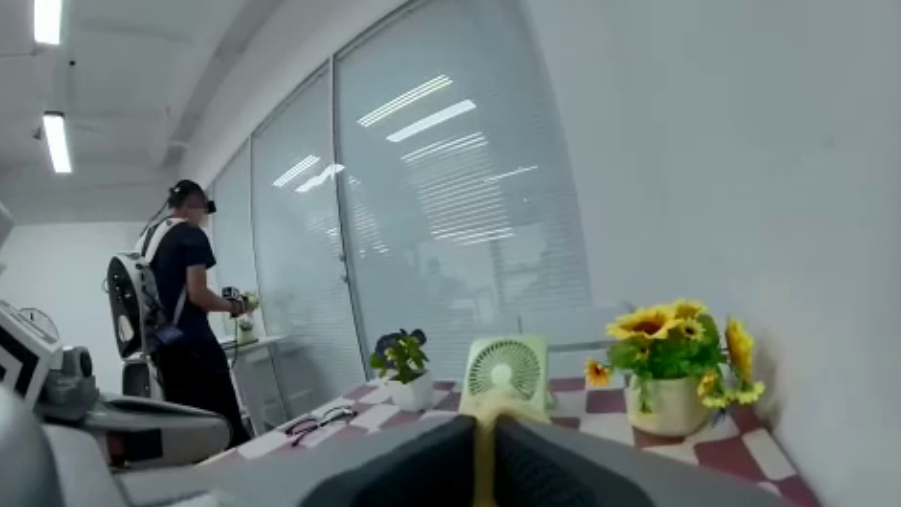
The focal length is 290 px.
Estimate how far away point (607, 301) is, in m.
0.814
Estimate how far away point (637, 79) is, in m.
0.710
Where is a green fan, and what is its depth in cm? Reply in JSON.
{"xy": [498, 362], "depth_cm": 41.7}
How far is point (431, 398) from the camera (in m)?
0.524
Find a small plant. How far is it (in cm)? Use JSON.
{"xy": [396, 352], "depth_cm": 50.2}
